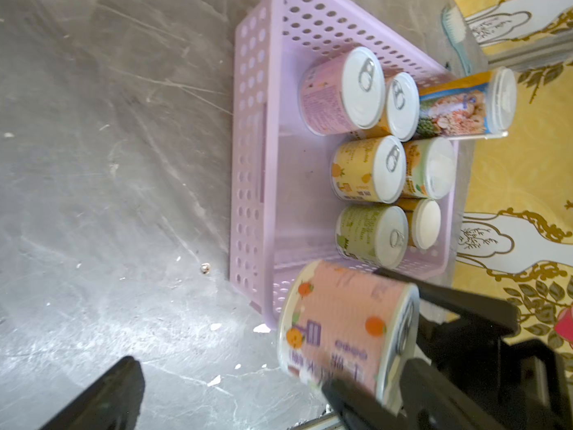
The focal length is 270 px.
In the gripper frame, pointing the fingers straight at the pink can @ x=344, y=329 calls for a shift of 0.041 meters to the right and 0.026 meters down.
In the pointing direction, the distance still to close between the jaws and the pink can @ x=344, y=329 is 0.041 meters.
